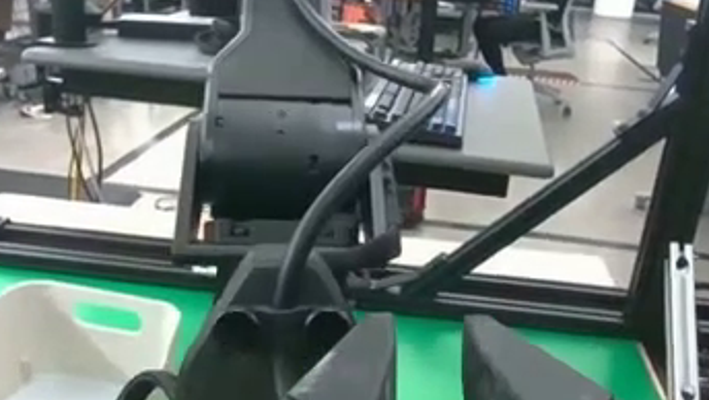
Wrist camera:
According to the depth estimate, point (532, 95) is 127.0 centimetres from the camera.
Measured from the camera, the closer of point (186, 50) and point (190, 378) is point (190, 378).
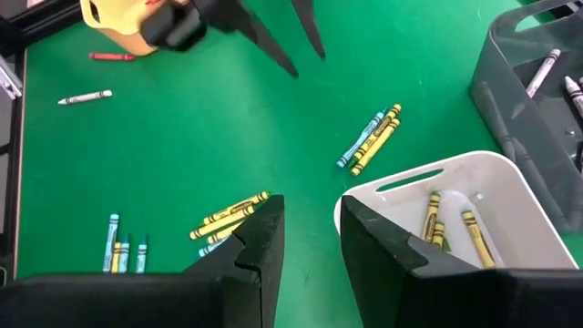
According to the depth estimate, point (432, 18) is 36.6 centimetres from the camera.
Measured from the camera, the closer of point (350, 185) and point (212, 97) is point (350, 185).
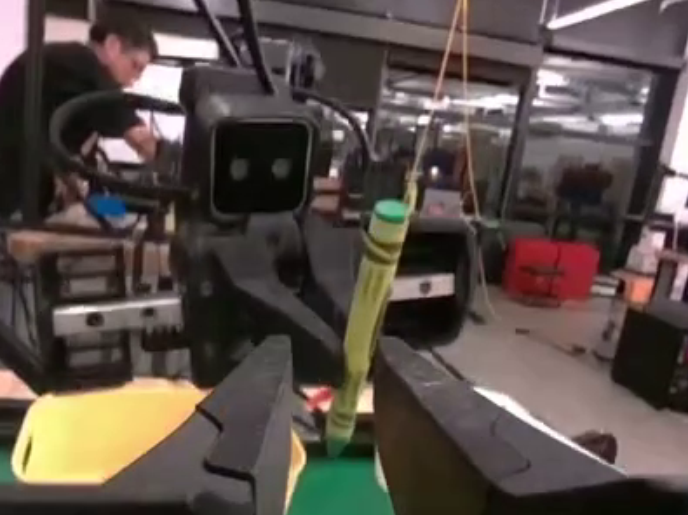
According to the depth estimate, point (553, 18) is 493.1 centimetres from the camera.
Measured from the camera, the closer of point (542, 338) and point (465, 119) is point (542, 338).
